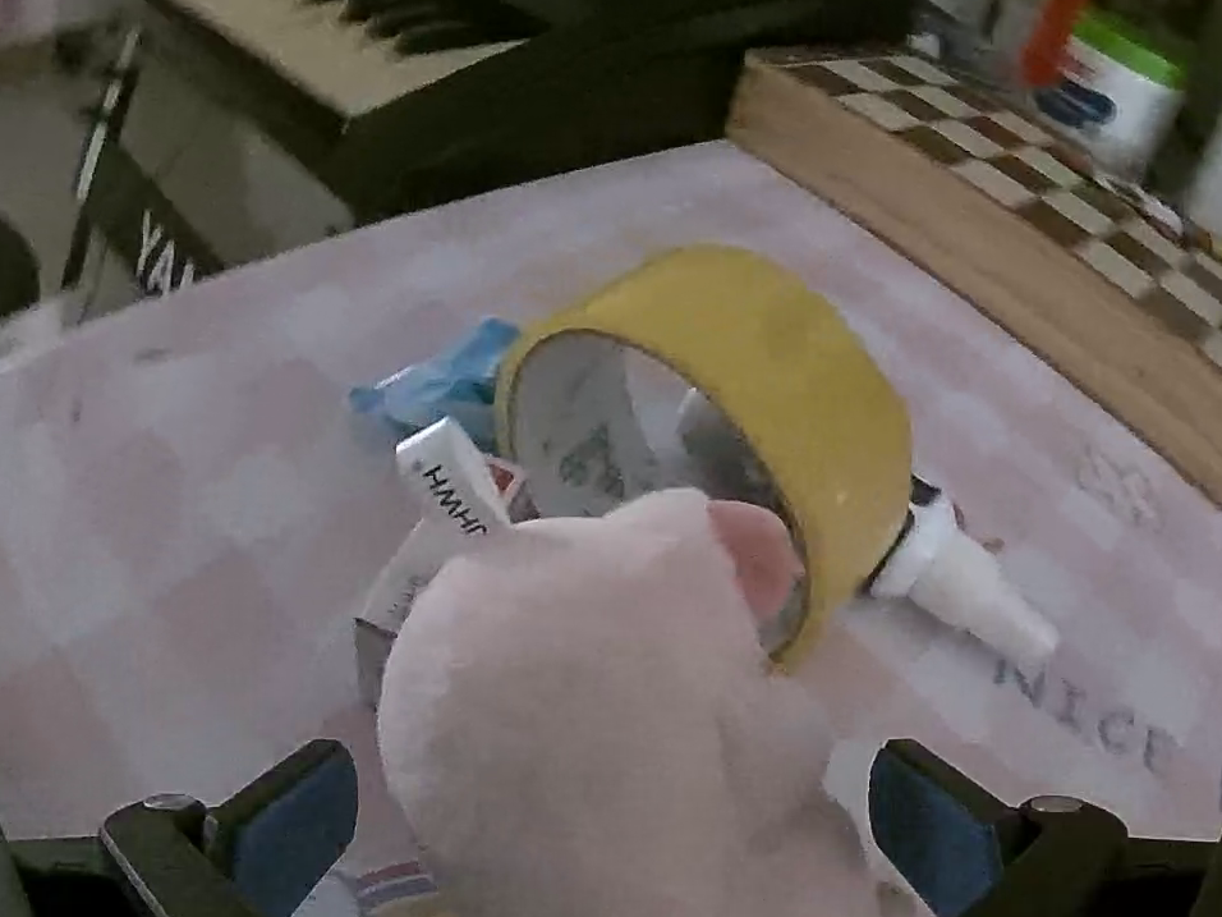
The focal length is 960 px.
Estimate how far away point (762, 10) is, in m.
0.430
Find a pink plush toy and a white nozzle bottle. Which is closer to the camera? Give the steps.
Pink plush toy: pixel (603, 764), depth ≈ 13.4 cm
White nozzle bottle: pixel (931, 568), depth ≈ 23.0 cm
Comparison: 13.4 < 23.0
Answer: pink plush toy
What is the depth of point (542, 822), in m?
0.134
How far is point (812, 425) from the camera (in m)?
0.178
